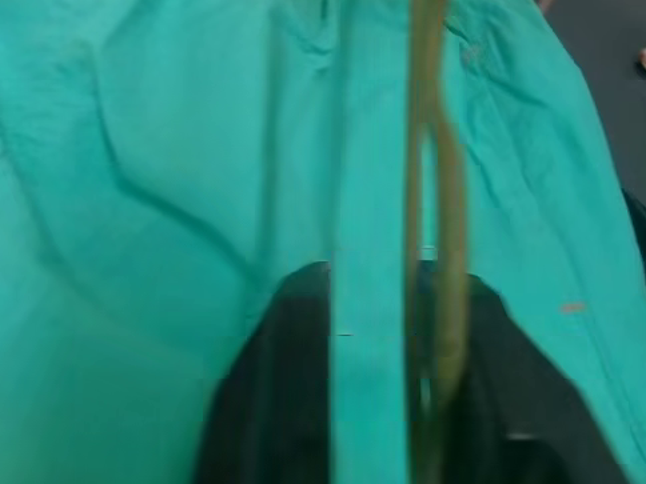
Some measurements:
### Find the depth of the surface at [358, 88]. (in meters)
0.226 meters

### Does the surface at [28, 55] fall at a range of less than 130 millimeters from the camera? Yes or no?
No

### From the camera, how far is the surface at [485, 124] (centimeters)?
22.9 centimeters

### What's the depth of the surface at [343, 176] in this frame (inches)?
8.1 inches

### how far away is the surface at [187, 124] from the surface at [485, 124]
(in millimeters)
126 millimeters

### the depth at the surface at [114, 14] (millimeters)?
221 millimeters

